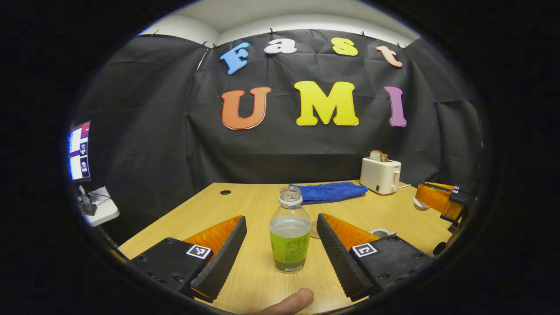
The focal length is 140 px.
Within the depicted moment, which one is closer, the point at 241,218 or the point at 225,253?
the point at 225,253

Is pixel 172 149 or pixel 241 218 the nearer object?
pixel 241 218

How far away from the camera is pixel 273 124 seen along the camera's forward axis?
2.261ft

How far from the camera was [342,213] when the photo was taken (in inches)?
15.29

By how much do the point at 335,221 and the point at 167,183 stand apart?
2.616 ft

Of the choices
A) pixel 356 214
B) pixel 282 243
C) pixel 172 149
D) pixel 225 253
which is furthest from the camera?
pixel 172 149

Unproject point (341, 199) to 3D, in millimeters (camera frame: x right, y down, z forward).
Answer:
(239, 171, 486)

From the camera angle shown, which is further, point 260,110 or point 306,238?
point 260,110

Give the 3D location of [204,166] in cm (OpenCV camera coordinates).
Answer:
(-44.2, 4.4, 74.5)

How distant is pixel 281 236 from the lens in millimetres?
137

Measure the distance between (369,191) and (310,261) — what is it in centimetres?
49.4

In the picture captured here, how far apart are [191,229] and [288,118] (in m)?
0.67

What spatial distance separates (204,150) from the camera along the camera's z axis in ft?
2.43

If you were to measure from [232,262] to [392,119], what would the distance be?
92.1 centimetres

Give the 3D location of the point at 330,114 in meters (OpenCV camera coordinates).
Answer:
(0.257, -0.261, 0.641)

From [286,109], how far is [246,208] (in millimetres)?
560

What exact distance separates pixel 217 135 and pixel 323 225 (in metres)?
0.74

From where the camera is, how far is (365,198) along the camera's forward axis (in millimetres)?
474

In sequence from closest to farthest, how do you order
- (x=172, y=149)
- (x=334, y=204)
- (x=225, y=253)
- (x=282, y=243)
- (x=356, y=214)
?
(x=225, y=253)
(x=282, y=243)
(x=356, y=214)
(x=334, y=204)
(x=172, y=149)

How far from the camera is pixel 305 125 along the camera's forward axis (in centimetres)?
66.9

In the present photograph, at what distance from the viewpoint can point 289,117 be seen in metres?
0.68

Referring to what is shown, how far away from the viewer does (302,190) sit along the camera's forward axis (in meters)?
0.56

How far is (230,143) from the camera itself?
0.71 m
